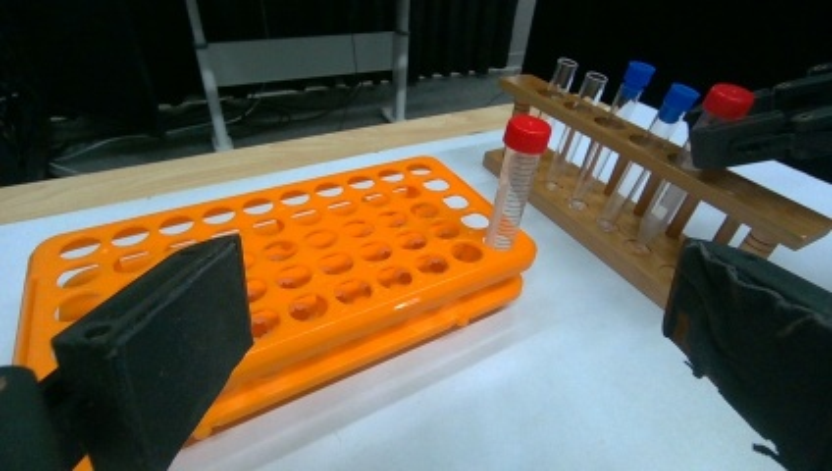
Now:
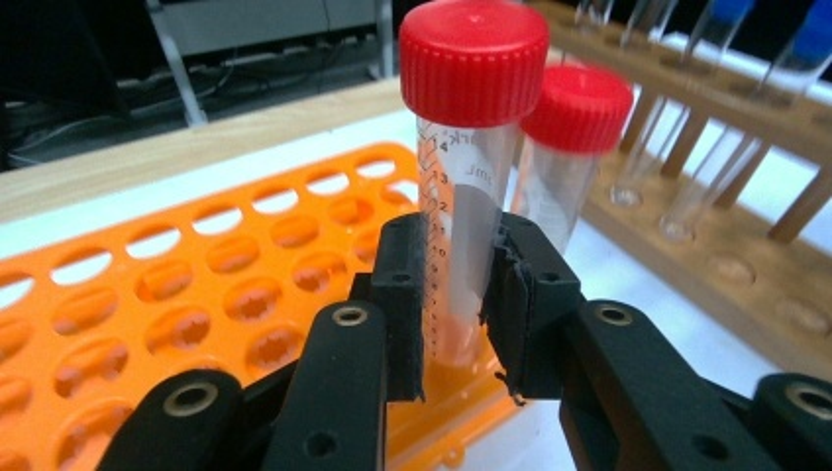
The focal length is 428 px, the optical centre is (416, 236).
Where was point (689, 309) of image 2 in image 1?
[611, 273]
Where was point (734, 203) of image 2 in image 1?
[645, 212]
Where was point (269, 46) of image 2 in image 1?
[294, 83]
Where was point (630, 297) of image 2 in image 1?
[575, 264]
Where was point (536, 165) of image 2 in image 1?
[511, 157]
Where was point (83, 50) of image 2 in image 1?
[134, 76]
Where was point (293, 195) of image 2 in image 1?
[371, 181]
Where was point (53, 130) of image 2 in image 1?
[91, 144]
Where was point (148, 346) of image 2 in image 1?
[306, 243]
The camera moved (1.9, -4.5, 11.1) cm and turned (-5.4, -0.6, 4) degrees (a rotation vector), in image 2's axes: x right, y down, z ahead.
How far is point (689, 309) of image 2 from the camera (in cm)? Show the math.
Match in image 1: (611, 273)
Lens distortion: small
Corrected for the turn = (611, 273) rotated by (5.4, 0.6, -4) degrees = (617, 219)
Shift in y = 219 - 309 = -90 px
Pixels from centre = 219 - 236 = -17 px
Depth = (focal length * move down - pixels from centre * move ahead) / shift = (428 * (-4.5) - (-17) * 11.1) / (-90) = (-1926 - (-188.7)) / (-90) = -1737.3 / (-90) = 19.3 cm
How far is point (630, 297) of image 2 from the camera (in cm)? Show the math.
Match in image 1: (575, 264)
Lens distortion: small
Corrected for the turn = (575, 264) rotated by (5.4, 0.6, -4) degrees = (580, 212)
Shift in y = 212 - 297 = -85 px
Pixels from centre = 212 - 236 = -24 px
Depth = (focal length * move down - pixels from centre * move ahead) / shift = (428 * (-4.5) - (-24) * 11.1) / (-85) = (-1926 - (-266.4)) / (-85) = -1659.6 / (-85) = 19.5 cm
